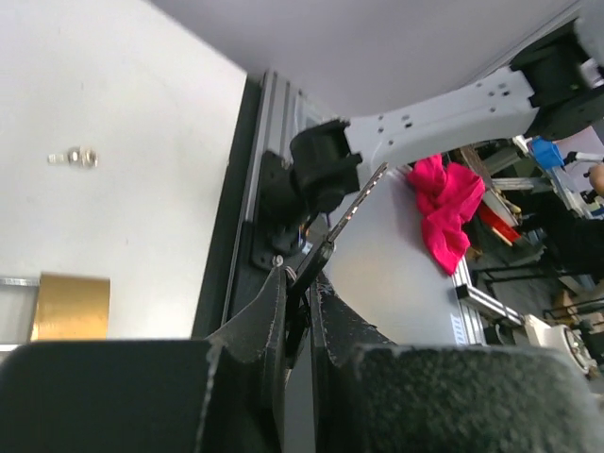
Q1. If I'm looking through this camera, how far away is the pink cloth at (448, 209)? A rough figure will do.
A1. ~30 in

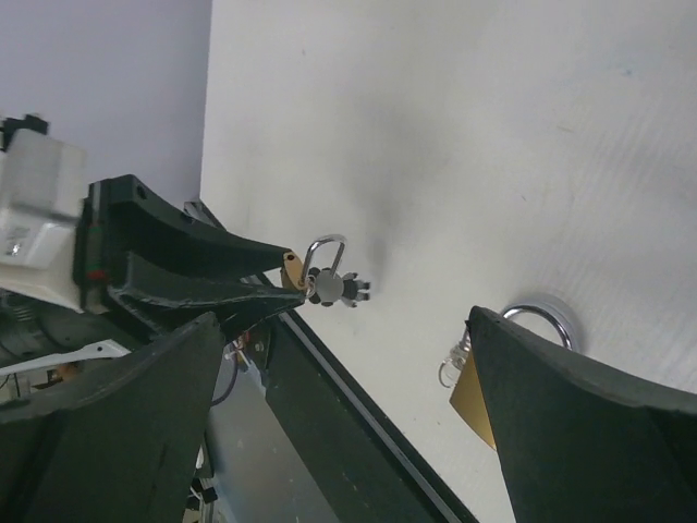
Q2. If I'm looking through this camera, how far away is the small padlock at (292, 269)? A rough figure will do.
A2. ~11 in

